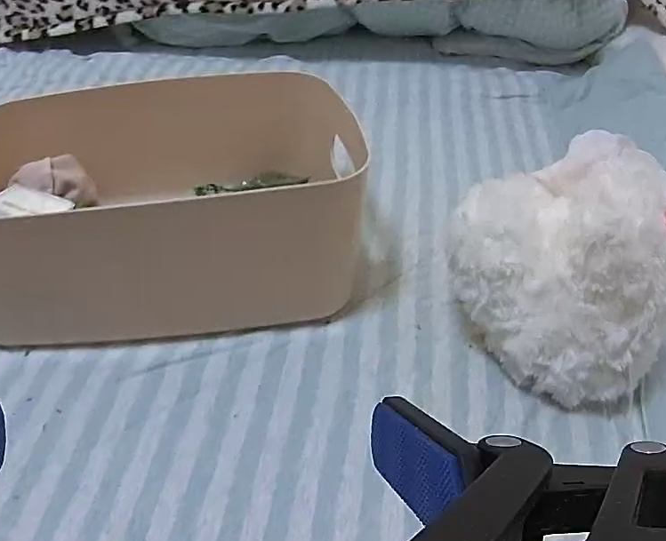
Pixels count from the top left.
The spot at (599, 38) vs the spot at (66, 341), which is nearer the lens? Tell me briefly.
Looks like the spot at (66, 341).
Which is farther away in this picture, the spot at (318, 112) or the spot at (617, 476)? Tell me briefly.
That would be the spot at (318, 112).
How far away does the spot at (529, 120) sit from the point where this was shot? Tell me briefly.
72.1 cm or so.
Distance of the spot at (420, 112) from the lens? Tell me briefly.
It's 72.1 cm away.
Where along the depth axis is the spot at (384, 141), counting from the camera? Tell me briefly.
I'd say 66.3 cm.
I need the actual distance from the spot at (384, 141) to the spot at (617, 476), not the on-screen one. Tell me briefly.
It comes to 59.8 cm.
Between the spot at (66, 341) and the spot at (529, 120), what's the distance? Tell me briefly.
Somewhere around 54.8 cm.
